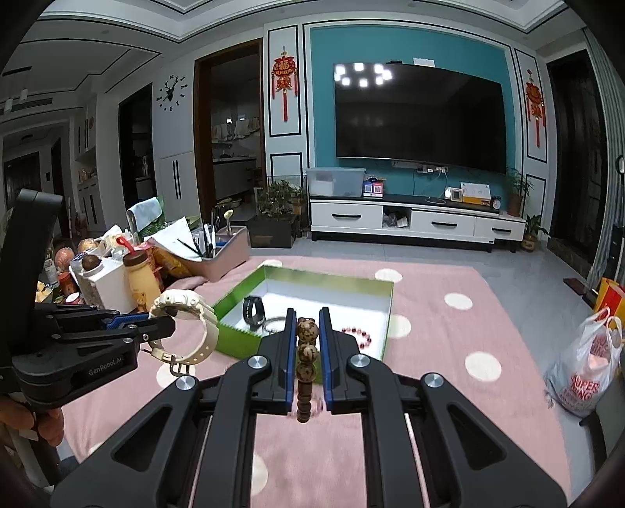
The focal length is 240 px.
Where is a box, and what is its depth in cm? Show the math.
Position in the image: (337, 182)
Opposite edges: (307, 181), (362, 182)
Size in pixels = sqrt((362 - 307)^2 + (182 - 181)^2) = 55 px
True size ≈ 45.2 cm
Depth = focal length * true size / size in pixels = 240 * 45.2 / 55 = 197.2 cm
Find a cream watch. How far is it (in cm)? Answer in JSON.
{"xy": [183, 304], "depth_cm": 15.9}
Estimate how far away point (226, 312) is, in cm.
40.6
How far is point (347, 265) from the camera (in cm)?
65.7
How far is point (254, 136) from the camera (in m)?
3.862
